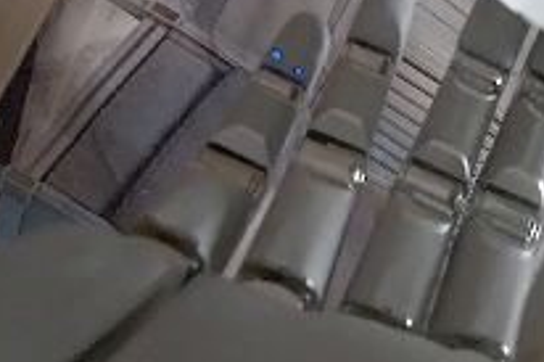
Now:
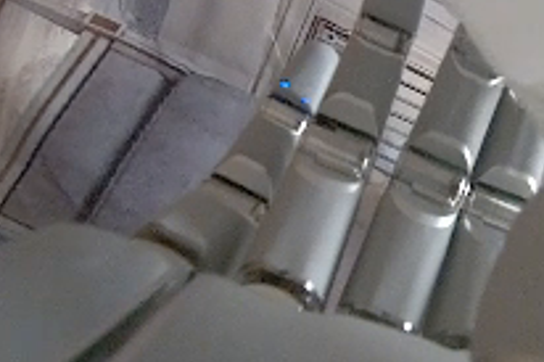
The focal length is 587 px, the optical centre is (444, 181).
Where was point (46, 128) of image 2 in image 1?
[99, 104]
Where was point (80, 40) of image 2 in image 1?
[140, 26]
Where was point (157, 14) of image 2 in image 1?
[214, 9]
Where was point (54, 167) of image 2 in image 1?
[101, 142]
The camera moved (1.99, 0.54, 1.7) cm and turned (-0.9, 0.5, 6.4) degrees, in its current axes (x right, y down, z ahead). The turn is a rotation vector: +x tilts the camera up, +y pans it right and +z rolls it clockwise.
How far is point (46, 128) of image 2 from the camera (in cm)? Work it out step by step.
Match in image 1: (99, 104)
Lens distortion: small, but non-square pixels can throw off triangulation
Depth by eye ≈ 45.8 cm
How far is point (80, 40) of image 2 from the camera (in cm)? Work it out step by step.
Match in image 1: (140, 26)
Lens distortion: small, but non-square pixels can throw off triangulation
Depth by eye ≈ 45.1 cm
